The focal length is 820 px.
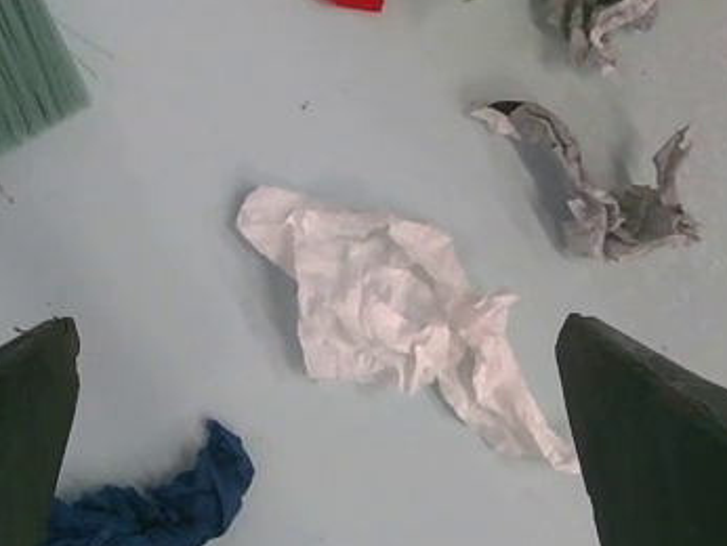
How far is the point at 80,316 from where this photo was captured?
1.034ft

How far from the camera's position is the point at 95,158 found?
0.31 metres

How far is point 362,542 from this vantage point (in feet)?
1.10

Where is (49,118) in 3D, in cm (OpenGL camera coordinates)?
(-11.9, 5.9, -30.3)

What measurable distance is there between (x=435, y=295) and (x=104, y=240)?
0.429ft

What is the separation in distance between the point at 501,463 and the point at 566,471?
2.7 cm

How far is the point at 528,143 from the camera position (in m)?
0.32

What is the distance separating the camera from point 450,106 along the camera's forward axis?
1.048 feet

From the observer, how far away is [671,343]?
337mm

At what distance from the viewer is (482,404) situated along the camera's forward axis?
13.06 inches

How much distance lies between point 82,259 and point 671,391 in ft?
0.83

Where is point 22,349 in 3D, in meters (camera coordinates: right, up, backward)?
(-0.052, -0.012, -0.123)

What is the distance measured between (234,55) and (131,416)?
0.480ft

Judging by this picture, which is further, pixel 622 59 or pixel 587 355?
pixel 622 59

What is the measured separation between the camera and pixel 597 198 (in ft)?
1.03

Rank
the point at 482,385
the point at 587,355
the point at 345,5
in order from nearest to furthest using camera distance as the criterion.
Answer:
the point at 587,355, the point at 345,5, the point at 482,385

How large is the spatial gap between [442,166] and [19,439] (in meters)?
0.23

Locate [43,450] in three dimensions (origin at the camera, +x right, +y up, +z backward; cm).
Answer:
(-5.1, -2.8, -13.0)

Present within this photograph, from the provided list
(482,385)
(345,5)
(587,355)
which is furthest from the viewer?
(482,385)

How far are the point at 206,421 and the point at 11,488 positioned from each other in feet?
0.69

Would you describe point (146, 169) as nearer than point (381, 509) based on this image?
Yes

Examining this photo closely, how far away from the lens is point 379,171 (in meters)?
0.32

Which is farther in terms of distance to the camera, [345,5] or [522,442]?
[522,442]
